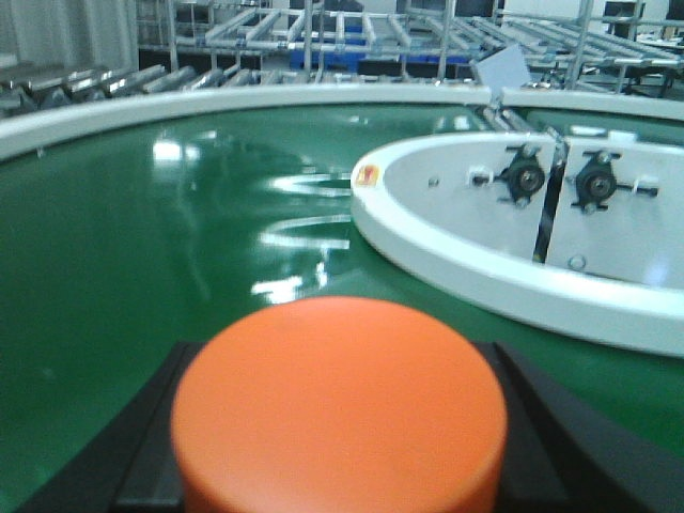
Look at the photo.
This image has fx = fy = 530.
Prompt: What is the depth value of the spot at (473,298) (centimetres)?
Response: 42.2 centimetres or so.

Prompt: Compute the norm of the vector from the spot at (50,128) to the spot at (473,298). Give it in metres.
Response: Close to 0.706 metres.

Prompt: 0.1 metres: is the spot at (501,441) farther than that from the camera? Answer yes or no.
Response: no

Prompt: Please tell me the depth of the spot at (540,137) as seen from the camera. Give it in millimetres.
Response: I'd estimate 830 millimetres.

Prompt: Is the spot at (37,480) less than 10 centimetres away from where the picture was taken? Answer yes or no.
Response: no

